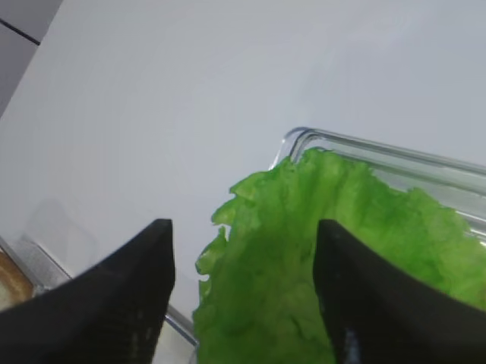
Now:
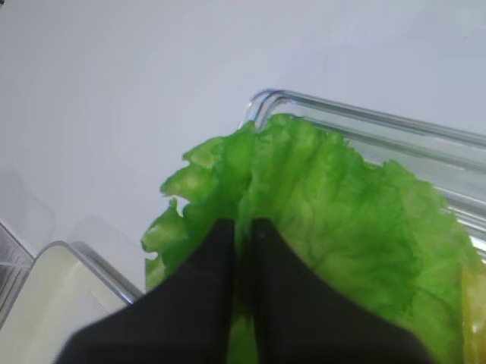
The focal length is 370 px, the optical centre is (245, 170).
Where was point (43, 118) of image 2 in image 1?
[82, 151]
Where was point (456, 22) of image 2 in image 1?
[468, 58]
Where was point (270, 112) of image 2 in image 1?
[303, 147]
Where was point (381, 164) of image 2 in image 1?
[406, 191]
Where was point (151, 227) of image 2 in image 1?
[203, 253]
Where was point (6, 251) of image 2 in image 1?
[49, 276]
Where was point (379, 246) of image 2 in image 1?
[408, 268]
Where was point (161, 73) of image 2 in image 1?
[192, 108]
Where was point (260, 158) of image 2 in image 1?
[296, 190]
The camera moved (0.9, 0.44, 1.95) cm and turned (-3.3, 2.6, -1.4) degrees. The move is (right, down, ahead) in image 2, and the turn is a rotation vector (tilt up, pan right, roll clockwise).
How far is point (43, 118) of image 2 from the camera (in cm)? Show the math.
In image 1: (82, 151)
Lens distortion: small
With the camera's turn undone = (82, 151) rotated by (3.3, -2.6, 1.4) degrees = (61, 125)
Parallax in x = 61 − 43 = 18 px
Pixels from centre = 61 − 245 = -184 px
Depth = (focal length × move right − pixels from centre × move ahead) ÷ parallax = (370 × 0.9 − (-184) × 1.95) ÷ 18 = (333 − (-358.8)) ÷ 18 = 691.8 ÷ 18 = 38.4 cm
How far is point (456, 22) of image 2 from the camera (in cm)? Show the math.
In image 1: (468, 58)
Lens distortion: small
With the camera's turn undone = (468, 58) rotated by (3.3, -2.6, 1.4) degrees = (452, 43)
Parallax in y = 43 − 22 = 21 px
Pixels from centre = 43 − 170 = -127 px
Depth = (focal length × move down − pixels from centre × move ahead) ÷ parallax = (370 × 0.44 − (-127) × 1.95) ÷ 21 = (162.8 − (-247.65)) ÷ 21 = 410.45 ÷ 21 = 19.5 cm
